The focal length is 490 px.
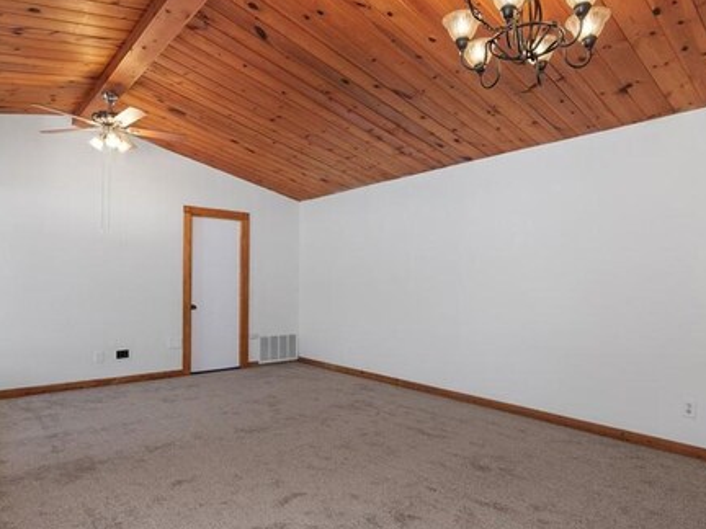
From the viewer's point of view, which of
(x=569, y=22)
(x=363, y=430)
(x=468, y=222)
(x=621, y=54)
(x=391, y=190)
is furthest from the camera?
(x=391, y=190)

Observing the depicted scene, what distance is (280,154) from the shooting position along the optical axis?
553cm

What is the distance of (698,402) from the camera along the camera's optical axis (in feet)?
10.9

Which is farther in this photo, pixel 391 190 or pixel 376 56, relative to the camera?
pixel 391 190

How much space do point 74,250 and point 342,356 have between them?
3395 mm

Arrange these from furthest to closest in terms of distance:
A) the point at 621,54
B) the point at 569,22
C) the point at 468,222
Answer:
1. the point at 468,222
2. the point at 621,54
3. the point at 569,22

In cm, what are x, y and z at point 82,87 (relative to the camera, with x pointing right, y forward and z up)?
(-237, 438, 155)

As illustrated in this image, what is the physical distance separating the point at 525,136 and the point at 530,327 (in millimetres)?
1698

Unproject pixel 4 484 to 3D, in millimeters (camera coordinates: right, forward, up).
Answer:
(-2057, 2875, -1303)

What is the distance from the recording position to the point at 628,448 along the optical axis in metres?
3.51

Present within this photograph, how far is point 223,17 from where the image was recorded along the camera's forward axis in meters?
3.21

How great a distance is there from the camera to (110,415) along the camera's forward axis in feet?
14.2

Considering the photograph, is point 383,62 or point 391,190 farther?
point 391,190

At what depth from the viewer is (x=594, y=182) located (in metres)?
4.00

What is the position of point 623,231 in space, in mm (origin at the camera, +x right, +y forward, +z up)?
(2138, 3794, 259)

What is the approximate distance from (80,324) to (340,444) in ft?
11.5

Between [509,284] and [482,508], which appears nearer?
[482,508]

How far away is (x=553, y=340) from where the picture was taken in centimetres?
419

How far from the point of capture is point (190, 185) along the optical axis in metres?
6.23

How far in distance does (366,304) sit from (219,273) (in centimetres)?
201

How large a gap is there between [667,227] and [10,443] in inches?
200

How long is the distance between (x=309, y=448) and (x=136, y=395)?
245 centimetres

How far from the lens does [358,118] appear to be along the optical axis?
4.30 m
